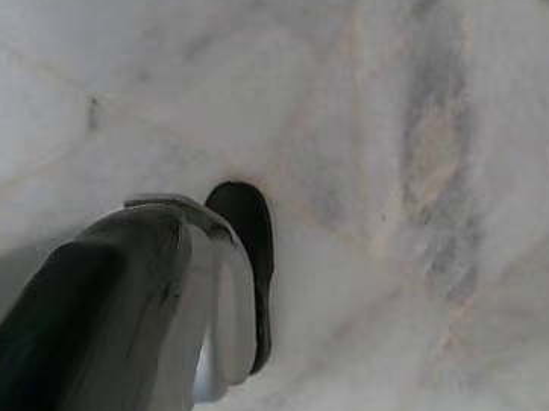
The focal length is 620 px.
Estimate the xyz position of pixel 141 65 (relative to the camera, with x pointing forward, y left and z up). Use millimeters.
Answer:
(621, 133, 141)

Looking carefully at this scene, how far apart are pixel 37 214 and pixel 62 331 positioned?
0.617 metres

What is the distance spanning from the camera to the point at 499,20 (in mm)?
592

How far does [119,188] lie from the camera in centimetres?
63.6

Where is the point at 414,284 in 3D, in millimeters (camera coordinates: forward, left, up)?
(623, -144, -80)

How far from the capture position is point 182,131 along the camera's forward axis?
2.051 feet

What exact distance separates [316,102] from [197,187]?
148mm

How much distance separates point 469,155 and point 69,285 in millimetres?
582

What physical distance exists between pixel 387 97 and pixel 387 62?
3.5 centimetres

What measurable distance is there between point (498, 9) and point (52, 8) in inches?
17.70

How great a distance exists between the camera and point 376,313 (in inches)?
24.78

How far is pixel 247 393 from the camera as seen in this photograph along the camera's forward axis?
0.650 metres

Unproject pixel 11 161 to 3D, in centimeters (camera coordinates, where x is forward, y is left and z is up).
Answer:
(63.9, 26.5, 4.6)

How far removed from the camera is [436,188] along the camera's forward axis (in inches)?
24.13

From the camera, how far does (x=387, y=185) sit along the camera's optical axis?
61.6 centimetres

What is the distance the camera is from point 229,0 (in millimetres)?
607

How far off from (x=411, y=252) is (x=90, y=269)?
57.0 cm

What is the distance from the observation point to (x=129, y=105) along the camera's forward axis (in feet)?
2.053
